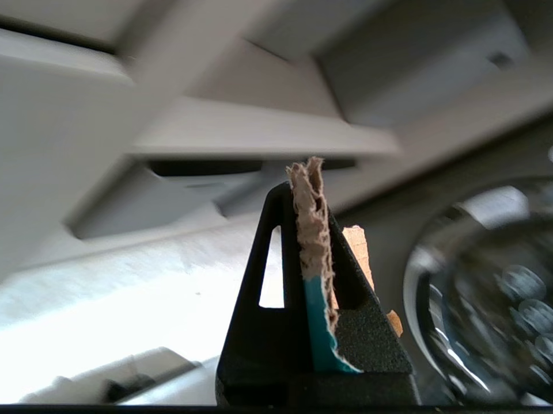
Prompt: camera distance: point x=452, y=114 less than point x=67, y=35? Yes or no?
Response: No.

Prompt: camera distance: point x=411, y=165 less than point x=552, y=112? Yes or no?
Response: No.

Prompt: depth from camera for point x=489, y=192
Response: 0.798 m.

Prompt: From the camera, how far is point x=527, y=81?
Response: 0.731 m.

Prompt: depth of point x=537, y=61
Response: 0.717 m.

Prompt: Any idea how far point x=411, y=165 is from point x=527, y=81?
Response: 0.268 m.

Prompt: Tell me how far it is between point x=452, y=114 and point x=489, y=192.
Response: 0.184 m.

